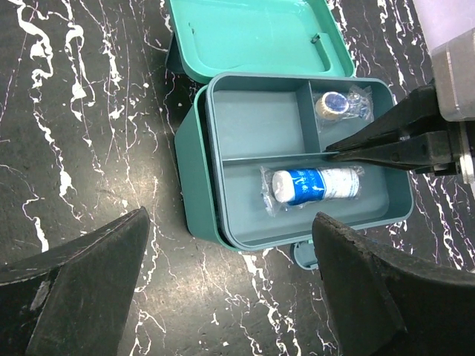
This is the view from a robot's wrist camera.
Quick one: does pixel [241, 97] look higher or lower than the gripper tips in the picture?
higher
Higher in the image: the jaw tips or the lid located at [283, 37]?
the lid located at [283, 37]
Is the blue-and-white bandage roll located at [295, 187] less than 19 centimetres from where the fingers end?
yes
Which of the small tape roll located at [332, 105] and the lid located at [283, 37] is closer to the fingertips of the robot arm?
the small tape roll
